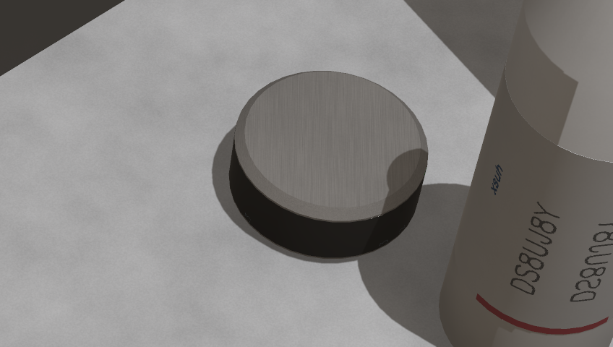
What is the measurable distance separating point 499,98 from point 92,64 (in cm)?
24.3

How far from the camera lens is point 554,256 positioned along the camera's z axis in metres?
0.808

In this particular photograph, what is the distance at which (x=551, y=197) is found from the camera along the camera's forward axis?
785mm

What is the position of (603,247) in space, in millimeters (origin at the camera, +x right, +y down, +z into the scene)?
(114, 28, 804)

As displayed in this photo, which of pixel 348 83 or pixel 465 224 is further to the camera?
pixel 348 83

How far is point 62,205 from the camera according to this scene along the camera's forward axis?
0.909m

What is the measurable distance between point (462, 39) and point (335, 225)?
0.517ft

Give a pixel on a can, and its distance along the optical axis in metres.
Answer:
(327, 164), 0.896 metres

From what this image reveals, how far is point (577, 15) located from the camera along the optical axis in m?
0.731

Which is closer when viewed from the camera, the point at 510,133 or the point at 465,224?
the point at 510,133

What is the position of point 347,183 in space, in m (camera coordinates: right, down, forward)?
(0.017, 0.004, 0.891)

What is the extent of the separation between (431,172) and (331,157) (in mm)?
66

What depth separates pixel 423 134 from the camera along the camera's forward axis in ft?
3.010

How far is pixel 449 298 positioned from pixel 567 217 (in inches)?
4.03

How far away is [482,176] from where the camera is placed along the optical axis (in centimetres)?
81.9

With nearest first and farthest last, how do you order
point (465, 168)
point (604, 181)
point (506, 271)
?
1. point (604, 181)
2. point (506, 271)
3. point (465, 168)

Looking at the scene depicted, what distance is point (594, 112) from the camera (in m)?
0.744

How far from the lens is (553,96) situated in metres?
0.750
